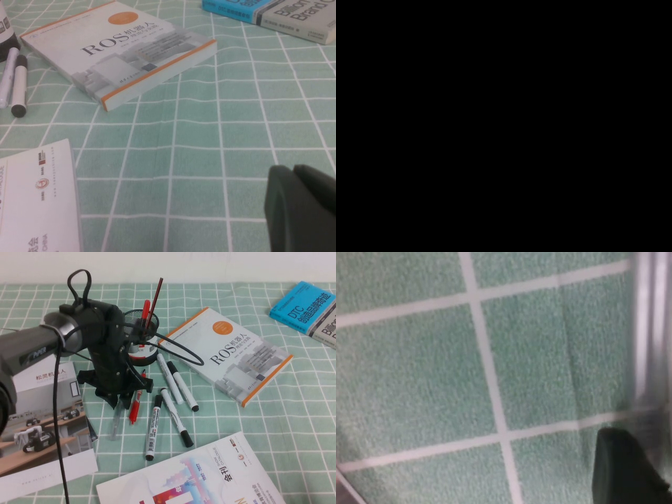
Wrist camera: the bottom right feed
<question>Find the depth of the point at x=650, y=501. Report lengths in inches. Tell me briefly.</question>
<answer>It's 3.0 inches away.</answer>
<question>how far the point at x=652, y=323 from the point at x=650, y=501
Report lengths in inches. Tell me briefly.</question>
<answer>Just about 1.9 inches.</answer>
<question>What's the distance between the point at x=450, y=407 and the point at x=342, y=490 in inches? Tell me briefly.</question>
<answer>Best guess: 1.5 inches.</answer>
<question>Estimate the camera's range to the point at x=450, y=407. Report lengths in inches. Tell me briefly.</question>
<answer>The camera is 4.6 inches from the point at x=450, y=407.</answer>
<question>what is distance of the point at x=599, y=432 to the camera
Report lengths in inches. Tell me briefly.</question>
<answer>Maybe 4.5 inches.</answer>
